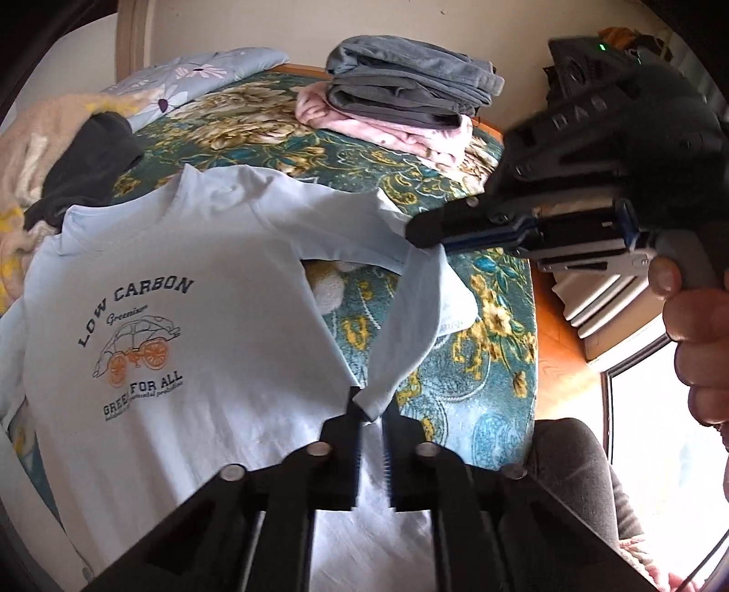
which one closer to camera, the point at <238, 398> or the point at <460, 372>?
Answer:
the point at <238, 398>
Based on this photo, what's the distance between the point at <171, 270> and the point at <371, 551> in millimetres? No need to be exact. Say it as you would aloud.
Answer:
two hundred sixty-nine millimetres
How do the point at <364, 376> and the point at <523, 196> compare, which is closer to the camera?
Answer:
the point at <523, 196>
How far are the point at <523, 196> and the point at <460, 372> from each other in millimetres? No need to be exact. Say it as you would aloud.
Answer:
one hundred sixty-seven millimetres
